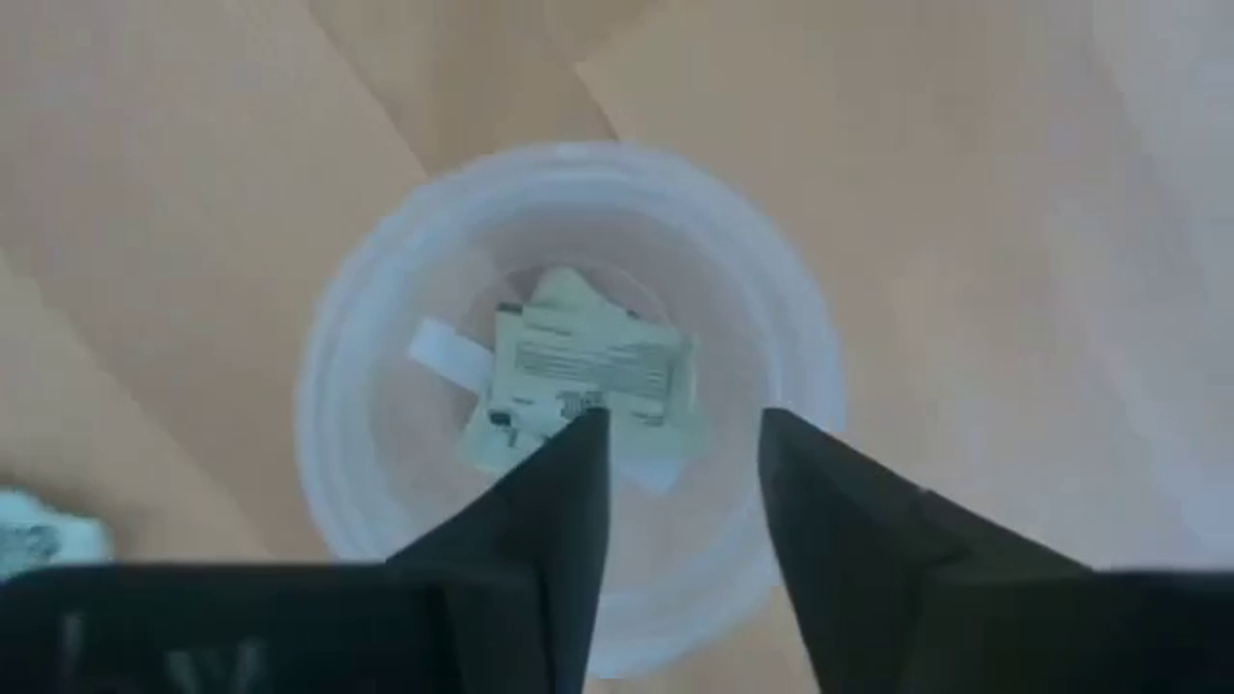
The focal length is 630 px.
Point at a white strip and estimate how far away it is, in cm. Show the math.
Position in the image: (444, 349)
Opposite edges: (416, 333), (489, 377)
Size in pixels = √((489 − 416)² + (377 − 333)²) = 85 px
Physical size ≈ 2.2 cm
Distance from the camera = focal length × physical size ÷ size in pixels = 630 × 2.2 ÷ 85 = 16.3 cm
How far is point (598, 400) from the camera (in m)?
0.164
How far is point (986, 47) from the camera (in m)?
0.187
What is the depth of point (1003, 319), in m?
0.196
